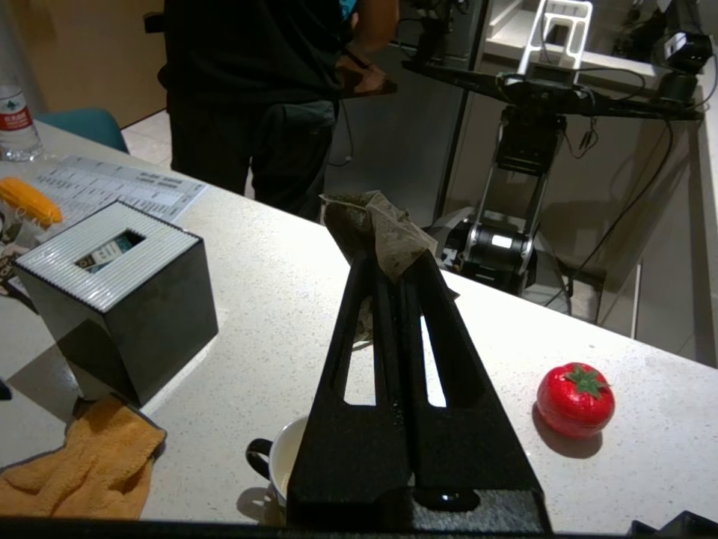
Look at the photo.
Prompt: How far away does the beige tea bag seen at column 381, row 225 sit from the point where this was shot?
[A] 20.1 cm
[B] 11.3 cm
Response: B

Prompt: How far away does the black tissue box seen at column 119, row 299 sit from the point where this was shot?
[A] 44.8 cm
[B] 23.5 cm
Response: A

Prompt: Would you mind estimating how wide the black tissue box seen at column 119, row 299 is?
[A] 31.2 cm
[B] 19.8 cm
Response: B

